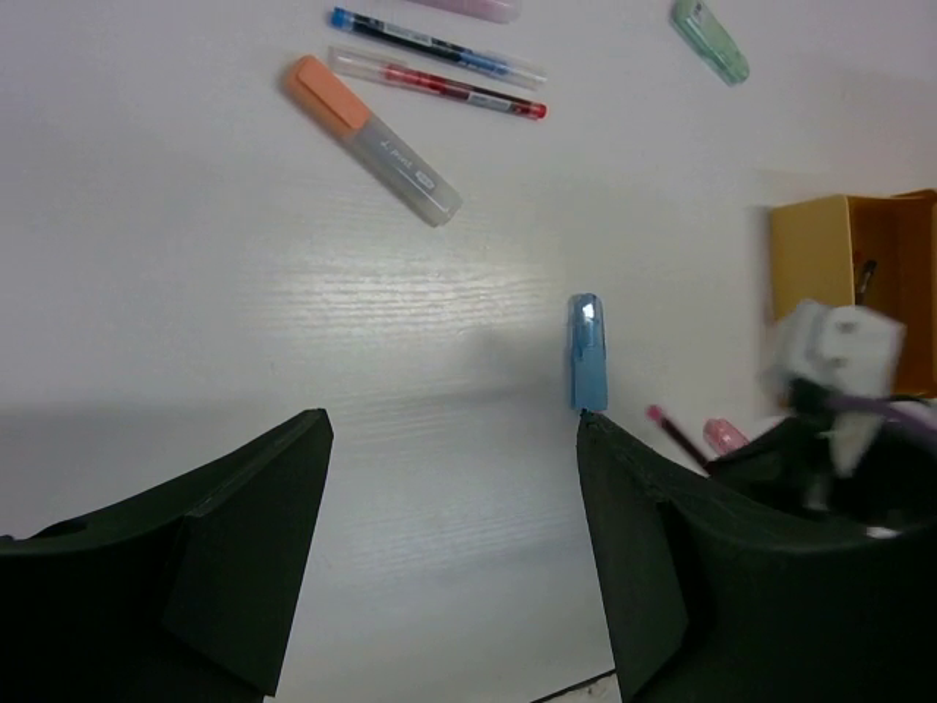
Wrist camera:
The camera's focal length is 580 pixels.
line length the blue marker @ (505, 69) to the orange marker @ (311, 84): 13.1 centimetres
